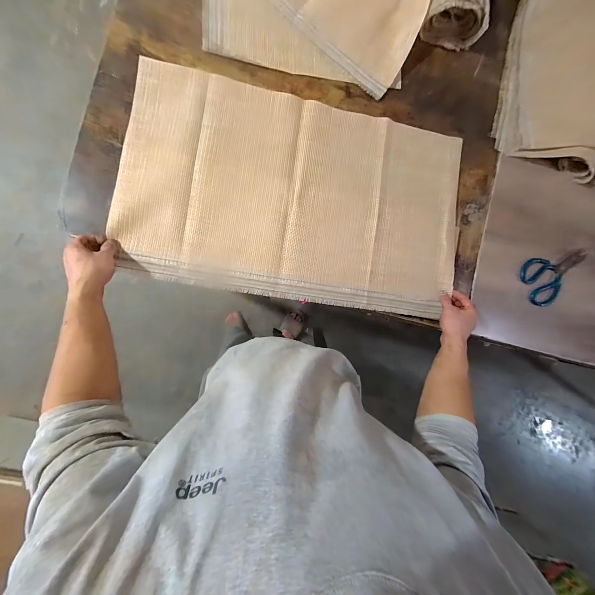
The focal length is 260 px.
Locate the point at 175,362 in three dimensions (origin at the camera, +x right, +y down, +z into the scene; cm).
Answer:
(-72.4, 38.4, 154.7)

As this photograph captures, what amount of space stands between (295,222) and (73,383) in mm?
467

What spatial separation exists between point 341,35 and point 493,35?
15.83 inches

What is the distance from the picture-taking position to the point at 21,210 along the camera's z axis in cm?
127.7

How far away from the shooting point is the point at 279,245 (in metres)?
0.57

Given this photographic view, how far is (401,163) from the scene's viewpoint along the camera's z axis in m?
0.62

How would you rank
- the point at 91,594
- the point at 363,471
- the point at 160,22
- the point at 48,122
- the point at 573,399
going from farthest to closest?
the point at 573,399 → the point at 48,122 → the point at 160,22 → the point at 363,471 → the point at 91,594

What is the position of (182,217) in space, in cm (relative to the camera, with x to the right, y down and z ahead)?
(-23.8, -16.6, 54.0)

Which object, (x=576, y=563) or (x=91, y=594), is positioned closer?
(x=91, y=594)

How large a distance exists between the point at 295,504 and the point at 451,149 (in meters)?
0.77

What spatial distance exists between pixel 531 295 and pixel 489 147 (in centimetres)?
40.5

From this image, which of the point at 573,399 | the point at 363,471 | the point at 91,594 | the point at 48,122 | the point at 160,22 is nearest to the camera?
the point at 91,594

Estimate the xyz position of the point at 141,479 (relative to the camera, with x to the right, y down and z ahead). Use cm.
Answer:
(-14.7, 17.1, 24.5)

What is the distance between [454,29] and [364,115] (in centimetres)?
28.0

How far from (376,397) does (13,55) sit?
2.54 meters

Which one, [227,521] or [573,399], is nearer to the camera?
[227,521]

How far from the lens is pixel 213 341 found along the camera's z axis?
1.57 m

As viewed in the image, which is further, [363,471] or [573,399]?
[573,399]

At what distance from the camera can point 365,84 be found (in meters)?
0.61

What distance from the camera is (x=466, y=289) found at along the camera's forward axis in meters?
0.67

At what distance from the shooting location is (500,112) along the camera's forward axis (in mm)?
677

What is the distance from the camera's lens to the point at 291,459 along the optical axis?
251 mm

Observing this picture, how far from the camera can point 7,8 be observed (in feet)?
4.10
